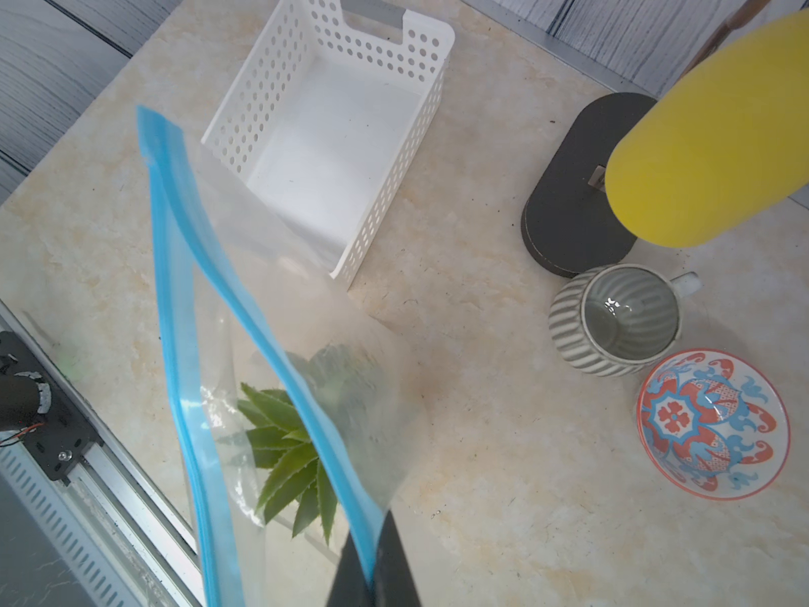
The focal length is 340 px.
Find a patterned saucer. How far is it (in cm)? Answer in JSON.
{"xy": [712, 420], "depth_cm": 31.2}
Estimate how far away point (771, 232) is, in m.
0.355
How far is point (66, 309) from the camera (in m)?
0.453
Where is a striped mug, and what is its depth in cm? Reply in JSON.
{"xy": [615, 310], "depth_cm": 30.8}
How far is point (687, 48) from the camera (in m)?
0.354
